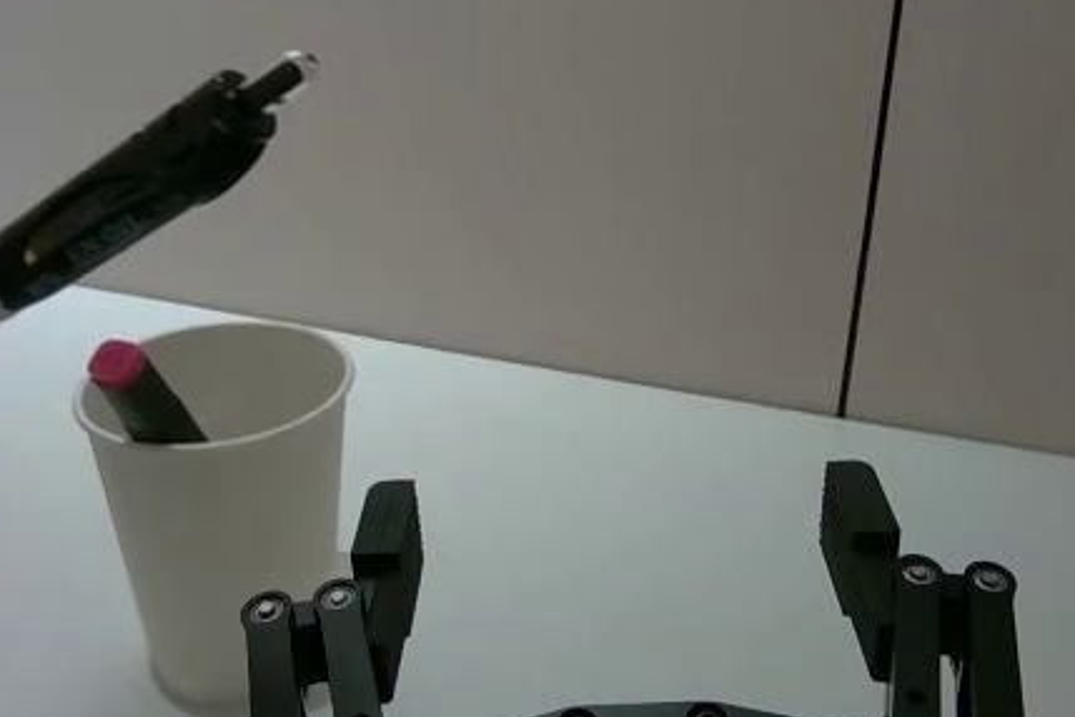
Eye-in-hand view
Estimate the camera's range to the pen holder. Measure in mm. Tell me briefly. In this image, the depth of the pen holder is roughly 302 mm.
What's the biggest dimension of the pen holder (mm)? Tell me briefly. Along its longest axis, the pen holder measures 133 mm.
How wide is the pen holder where the fingers would close on it (mm)? Tell me briefly. In reality, the pen holder is 75 mm wide.
